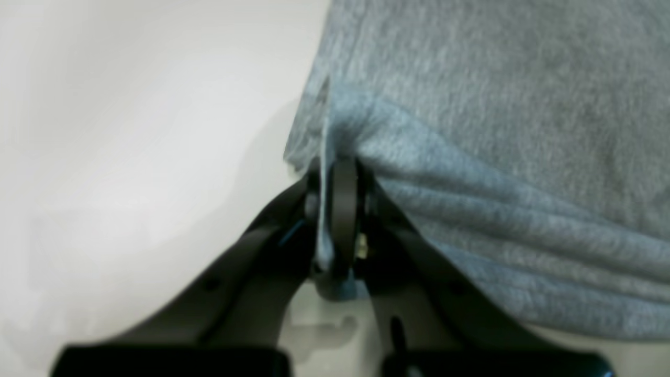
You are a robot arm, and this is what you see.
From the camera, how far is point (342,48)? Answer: I'd say 16.6 centimetres.
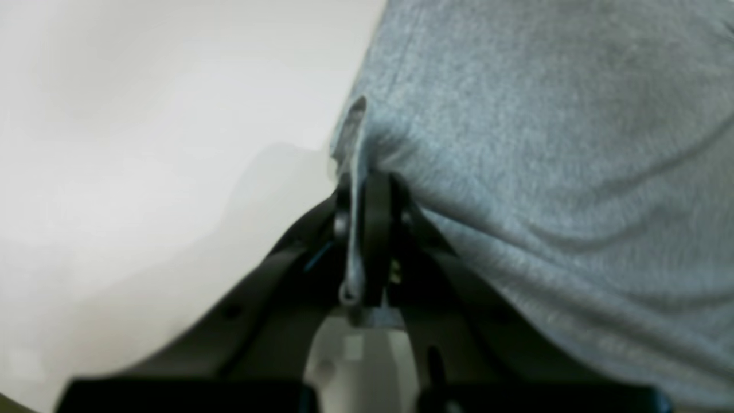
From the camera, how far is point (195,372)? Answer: I'd say 4.9 centimetres.
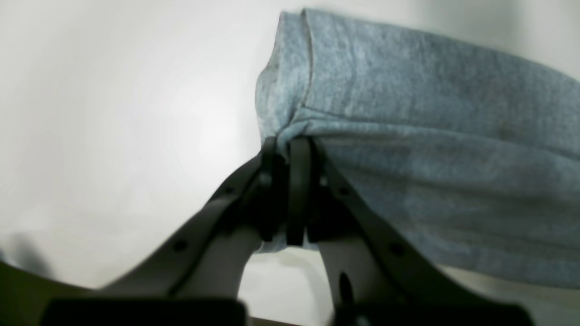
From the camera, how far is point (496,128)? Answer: I'd say 14.4 centimetres.
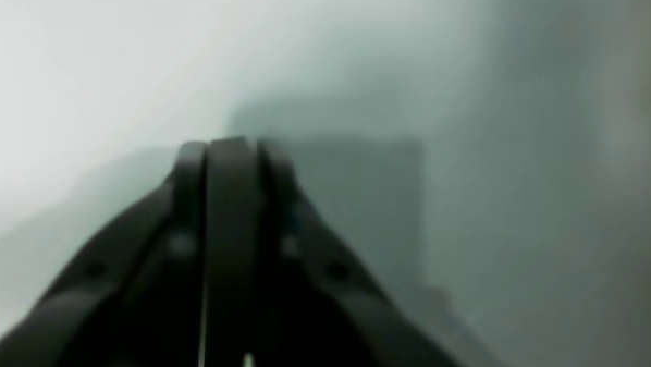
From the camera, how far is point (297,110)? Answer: I'd say 15.6 centimetres.
